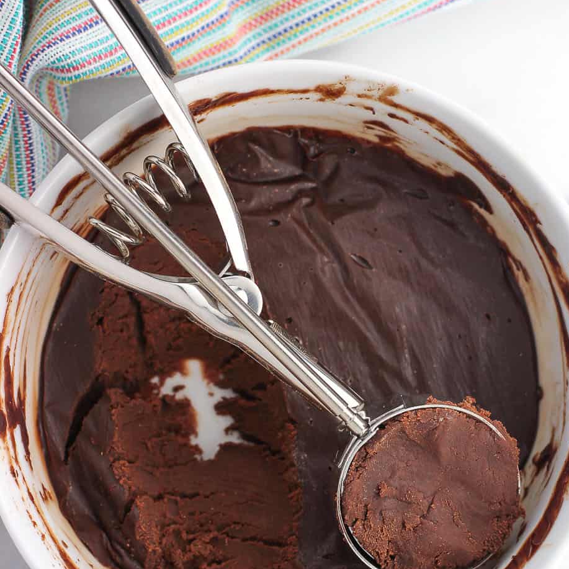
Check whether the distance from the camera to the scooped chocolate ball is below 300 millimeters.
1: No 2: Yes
2: Yes
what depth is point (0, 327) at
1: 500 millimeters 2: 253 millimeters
2: 253 millimeters
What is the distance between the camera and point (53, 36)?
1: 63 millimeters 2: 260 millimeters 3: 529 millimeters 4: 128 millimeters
2: 260 millimeters
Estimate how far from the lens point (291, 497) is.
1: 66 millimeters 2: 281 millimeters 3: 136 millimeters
2: 281 millimeters
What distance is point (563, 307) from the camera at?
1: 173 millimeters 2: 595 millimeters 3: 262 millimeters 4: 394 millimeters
3: 262 millimeters
